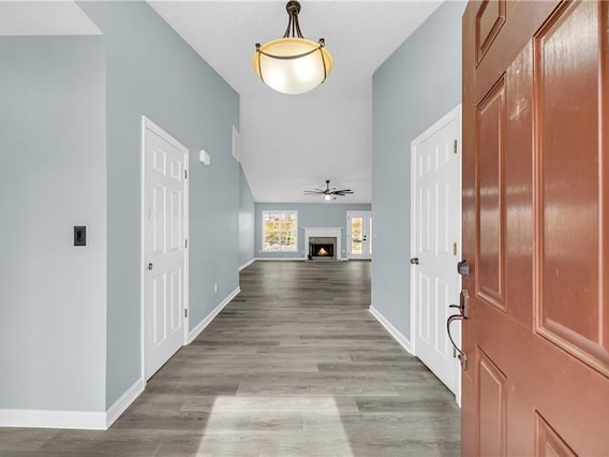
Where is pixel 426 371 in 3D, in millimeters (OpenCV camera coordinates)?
(980, 1162, 2565)

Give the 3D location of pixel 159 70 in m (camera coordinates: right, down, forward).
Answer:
(-1.17, -1.27, 2.44)

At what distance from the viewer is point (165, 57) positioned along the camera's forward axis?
2.54 m

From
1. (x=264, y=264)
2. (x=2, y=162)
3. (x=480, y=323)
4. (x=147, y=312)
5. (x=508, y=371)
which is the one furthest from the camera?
(x=264, y=264)

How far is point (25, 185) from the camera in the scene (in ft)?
5.81

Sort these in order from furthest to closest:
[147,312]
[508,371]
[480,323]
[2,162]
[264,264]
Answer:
[264,264] → [147,312] → [2,162] → [480,323] → [508,371]

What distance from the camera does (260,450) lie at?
5.47ft

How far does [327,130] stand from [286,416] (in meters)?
5.42

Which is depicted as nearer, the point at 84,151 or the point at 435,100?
the point at 84,151

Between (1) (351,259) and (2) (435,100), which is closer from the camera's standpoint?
(2) (435,100)

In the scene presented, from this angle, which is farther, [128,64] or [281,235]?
[281,235]

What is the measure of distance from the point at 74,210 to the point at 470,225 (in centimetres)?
205

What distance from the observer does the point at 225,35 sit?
294cm

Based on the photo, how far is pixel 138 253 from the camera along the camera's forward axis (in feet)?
7.08

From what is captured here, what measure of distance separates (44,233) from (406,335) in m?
3.00

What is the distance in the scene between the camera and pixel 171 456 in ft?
5.28

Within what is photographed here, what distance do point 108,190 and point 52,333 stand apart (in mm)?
918

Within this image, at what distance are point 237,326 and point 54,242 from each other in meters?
2.19

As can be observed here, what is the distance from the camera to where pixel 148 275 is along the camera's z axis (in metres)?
2.30

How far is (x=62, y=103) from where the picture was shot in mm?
1766

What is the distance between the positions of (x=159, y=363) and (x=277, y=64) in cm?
254

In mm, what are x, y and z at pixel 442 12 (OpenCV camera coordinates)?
(1070, -1690, 2478)

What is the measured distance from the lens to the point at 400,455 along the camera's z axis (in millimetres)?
1676
